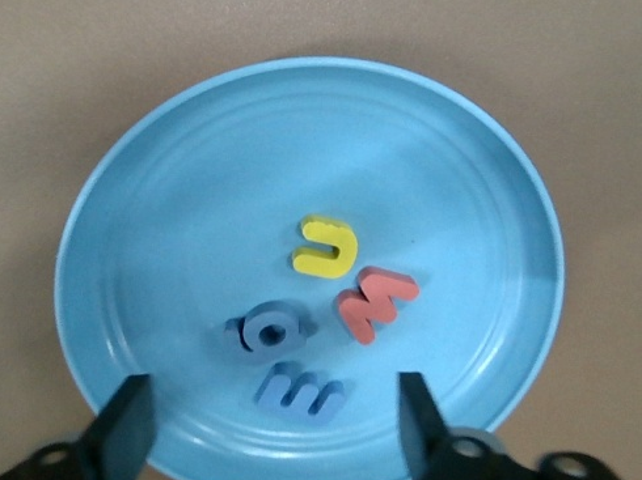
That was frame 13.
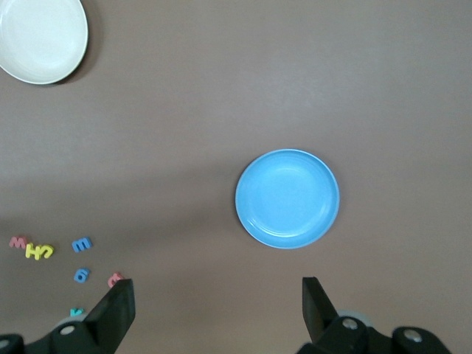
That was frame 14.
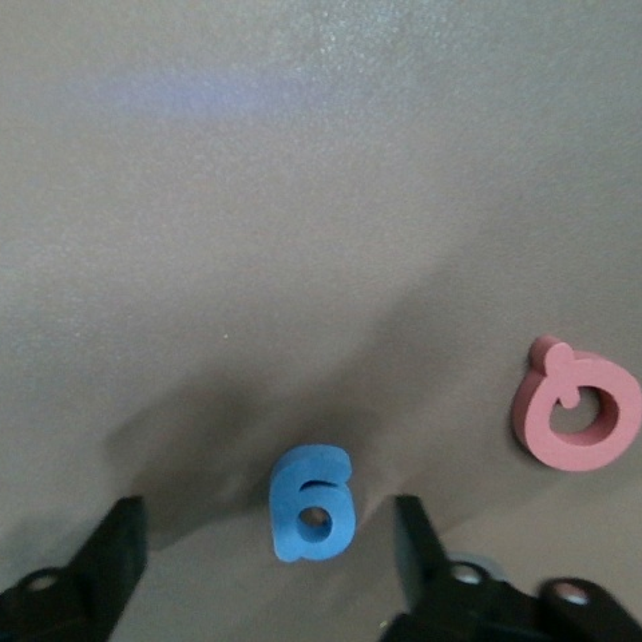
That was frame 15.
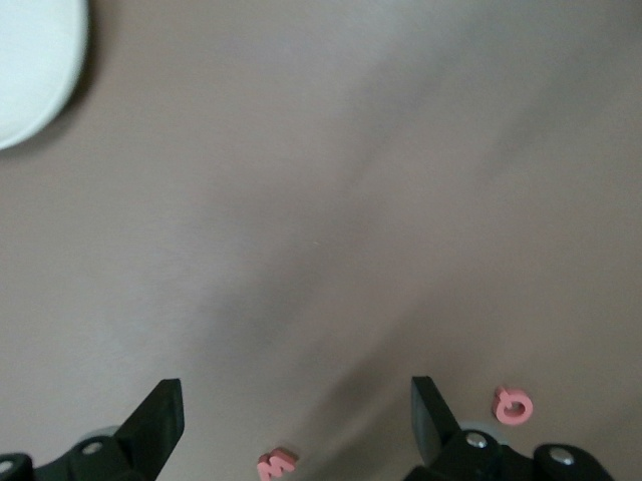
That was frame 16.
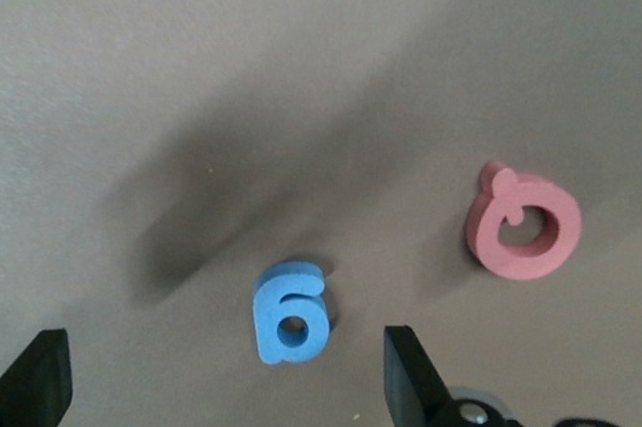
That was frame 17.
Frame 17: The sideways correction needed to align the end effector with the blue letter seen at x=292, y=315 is 21 millimetres right.
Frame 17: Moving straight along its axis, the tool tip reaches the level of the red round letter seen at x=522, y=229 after 7 millimetres.
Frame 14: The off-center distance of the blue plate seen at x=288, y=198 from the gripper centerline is 116 millimetres right.
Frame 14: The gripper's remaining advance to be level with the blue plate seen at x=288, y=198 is 403 millimetres.
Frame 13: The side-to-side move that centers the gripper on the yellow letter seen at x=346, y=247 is 26 millimetres right.
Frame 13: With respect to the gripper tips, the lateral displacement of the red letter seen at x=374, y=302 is 39 millimetres right.
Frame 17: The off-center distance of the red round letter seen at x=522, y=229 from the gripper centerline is 93 millimetres right.
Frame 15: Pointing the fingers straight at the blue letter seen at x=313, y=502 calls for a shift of 13 millimetres right and 13 millimetres up.
